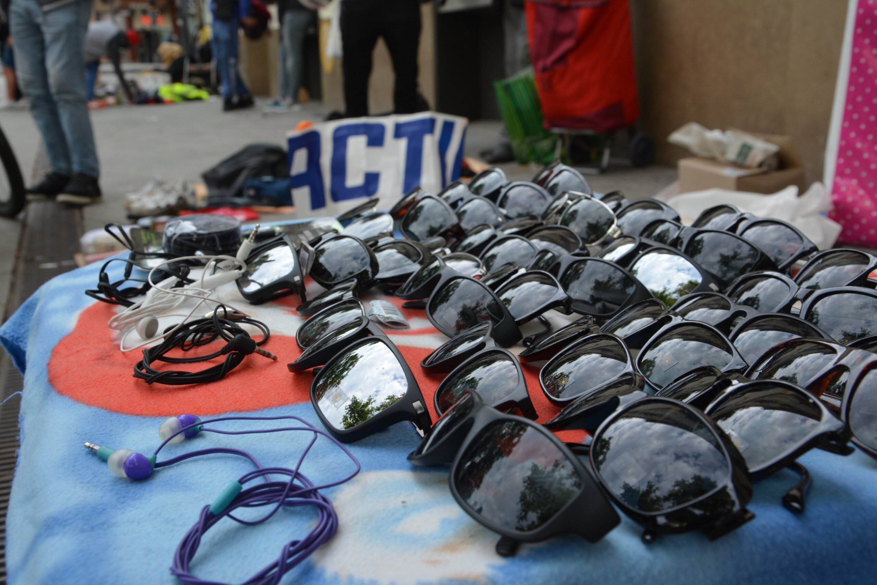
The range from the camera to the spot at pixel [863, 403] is 41.0 centimetres.
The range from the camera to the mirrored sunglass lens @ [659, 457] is 39.7 centimetres.
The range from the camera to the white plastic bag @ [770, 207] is 90.5 centimetres.
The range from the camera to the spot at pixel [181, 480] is 43.5 centimetres.
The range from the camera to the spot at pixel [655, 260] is 56.1 centimetres.
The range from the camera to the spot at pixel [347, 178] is 103.5 centimetres.
